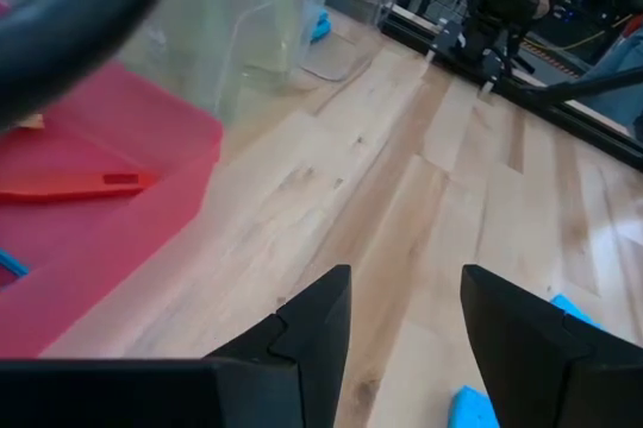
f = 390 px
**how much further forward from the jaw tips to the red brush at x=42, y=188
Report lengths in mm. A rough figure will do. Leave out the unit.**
129

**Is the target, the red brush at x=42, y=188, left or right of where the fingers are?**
left

